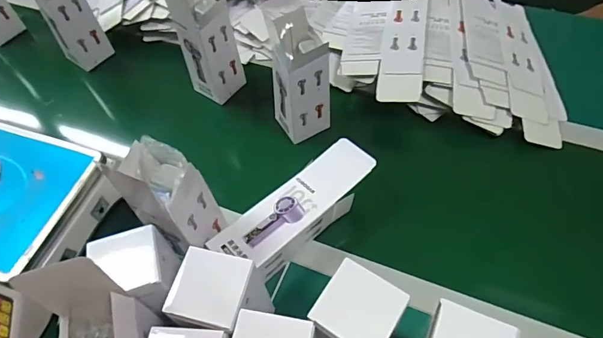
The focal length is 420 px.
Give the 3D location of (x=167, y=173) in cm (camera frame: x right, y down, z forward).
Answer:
(-15.6, 0.6, 49.0)

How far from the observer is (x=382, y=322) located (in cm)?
38.4

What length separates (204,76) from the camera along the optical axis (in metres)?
0.725

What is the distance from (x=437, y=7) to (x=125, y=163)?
0.620 metres

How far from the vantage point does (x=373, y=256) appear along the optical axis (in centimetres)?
76.1

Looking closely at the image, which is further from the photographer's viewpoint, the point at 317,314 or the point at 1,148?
the point at 1,148

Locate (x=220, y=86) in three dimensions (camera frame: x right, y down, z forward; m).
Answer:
(-0.141, -0.144, 0.741)

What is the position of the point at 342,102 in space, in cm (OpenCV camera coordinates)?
(7.6, -12.1, 77.5)

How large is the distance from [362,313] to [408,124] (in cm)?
42.7

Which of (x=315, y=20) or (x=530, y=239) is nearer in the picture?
(x=530, y=239)

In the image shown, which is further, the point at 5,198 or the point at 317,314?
the point at 5,198

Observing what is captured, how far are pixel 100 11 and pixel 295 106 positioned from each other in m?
0.526

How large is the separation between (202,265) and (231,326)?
0.069 m

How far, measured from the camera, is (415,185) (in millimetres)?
759

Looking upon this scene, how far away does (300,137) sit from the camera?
0.701m

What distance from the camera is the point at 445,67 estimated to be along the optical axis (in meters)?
0.705

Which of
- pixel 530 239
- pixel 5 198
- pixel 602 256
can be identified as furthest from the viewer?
pixel 530 239

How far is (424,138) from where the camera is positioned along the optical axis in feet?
2.418

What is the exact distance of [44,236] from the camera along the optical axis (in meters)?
0.508

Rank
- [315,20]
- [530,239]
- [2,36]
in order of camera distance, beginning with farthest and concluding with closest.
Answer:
1. [2,36]
2. [315,20]
3. [530,239]

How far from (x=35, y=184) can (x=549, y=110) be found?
0.776 metres

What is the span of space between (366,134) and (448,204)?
0.627 feet

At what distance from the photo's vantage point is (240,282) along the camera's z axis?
0.407 m
